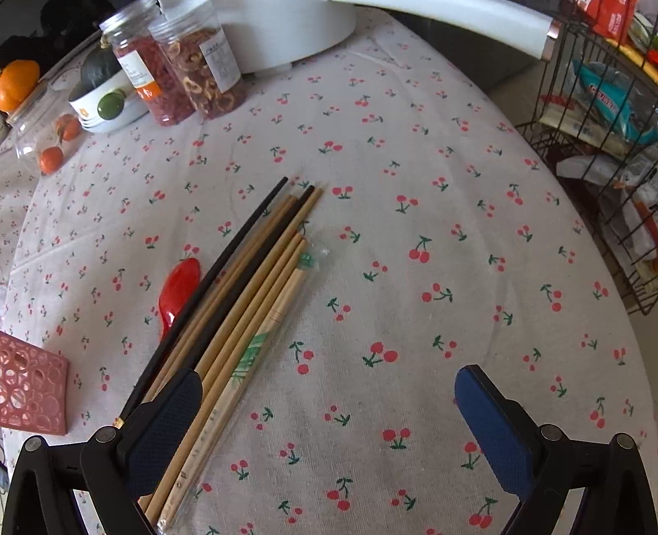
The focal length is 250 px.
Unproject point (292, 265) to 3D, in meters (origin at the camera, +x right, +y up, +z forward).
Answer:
(-0.022, 0.007, 0.178)

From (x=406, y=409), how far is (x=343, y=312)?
62 mm

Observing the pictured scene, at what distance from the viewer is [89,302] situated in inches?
7.62

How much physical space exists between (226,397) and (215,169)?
17.5cm

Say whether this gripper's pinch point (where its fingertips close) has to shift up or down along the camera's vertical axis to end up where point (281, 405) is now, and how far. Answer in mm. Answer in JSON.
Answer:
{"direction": "down", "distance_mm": 31}

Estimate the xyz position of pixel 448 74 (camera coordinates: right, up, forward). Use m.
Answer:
(0.122, 0.208, 0.245)

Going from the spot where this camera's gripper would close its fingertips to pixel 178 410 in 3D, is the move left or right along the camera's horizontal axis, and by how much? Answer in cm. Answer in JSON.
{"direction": "left", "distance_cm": 5.4}

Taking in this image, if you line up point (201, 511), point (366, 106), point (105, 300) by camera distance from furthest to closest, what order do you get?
point (366, 106), point (105, 300), point (201, 511)

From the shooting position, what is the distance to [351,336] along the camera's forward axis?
0.160 meters

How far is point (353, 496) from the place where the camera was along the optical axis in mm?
124

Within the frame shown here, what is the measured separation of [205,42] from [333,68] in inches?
5.43

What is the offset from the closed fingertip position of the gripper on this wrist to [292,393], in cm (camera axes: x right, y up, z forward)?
(-2.1, -2.5, 2.2)

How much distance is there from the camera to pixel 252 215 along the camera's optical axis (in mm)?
193

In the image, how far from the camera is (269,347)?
163 mm

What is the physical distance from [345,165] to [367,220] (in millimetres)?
50

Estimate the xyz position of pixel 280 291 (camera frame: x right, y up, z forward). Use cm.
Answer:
(-2.9, -0.8, 17.4)

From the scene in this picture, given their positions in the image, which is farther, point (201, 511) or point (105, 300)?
point (105, 300)

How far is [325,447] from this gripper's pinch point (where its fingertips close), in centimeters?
5.0

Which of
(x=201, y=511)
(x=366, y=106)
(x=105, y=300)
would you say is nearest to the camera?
(x=201, y=511)

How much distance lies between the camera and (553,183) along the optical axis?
17.9cm

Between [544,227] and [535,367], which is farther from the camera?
[544,227]

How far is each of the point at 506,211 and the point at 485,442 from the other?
0.153m

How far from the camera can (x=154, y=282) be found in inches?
7.54

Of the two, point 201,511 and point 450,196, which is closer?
point 201,511

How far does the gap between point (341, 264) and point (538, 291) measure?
0.399 feet

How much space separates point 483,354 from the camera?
144 mm

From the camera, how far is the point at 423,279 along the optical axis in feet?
0.547
